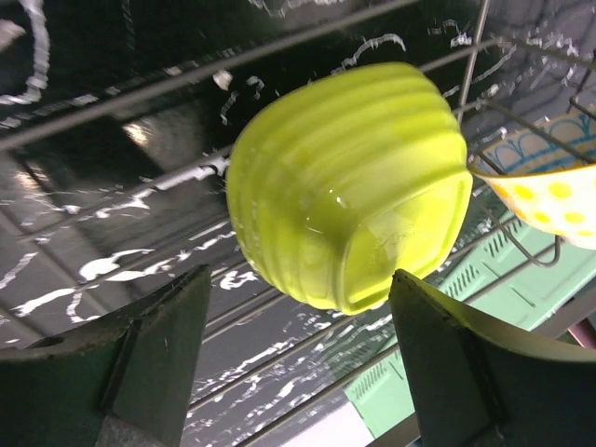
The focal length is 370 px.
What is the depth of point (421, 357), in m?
0.110
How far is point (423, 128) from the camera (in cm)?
12.1
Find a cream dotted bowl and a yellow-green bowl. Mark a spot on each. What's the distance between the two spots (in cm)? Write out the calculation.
Cream dotted bowl: at (549, 191), depth ≈ 15.8 cm
Yellow-green bowl: at (349, 182), depth ≈ 11.2 cm
Offset across the image ≈ 9.4 cm
Depth offset = 15.8 - 11.2 = 4.6 cm
Total distance = sqrt(offset across the image^2 + depth offset^2) = sqrt(9.4^2 + 4.6^2) = 10.5 cm
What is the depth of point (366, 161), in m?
0.114
